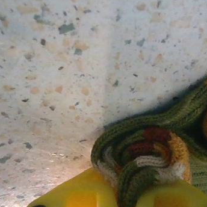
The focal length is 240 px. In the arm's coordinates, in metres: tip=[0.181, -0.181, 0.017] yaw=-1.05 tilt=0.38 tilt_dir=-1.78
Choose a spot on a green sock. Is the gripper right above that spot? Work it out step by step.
Green sock: at (189, 114)
Going straight down, the gripper lands at: (119, 158)
Error right in the picture ≈ 0.025 m
Error up in the picture ≈ 0.026 m
Picture right, in the arm's axes = (cos(yaw), sin(yaw)) = (cos(-1.05), sin(-1.05)) = (0.498, -0.867)
Picture up, in the arm's axes = (-sin(yaw), cos(yaw)) = (0.867, 0.498)
Move = error right · picture right + error up · picture up = 0.025 · (0.498, -0.867) + 0.026 · (0.867, 0.498) = (0.035, -0.009) m
Goal = tip + move = (0.181, -0.181) + (0.035, -0.009) = (0.216, -0.190) m
Length of the move = √(0.035² + (-0.009)²) = 0.036 m
Lined up (within 0.02 m)? 0.036 ≥ 0.02, so no
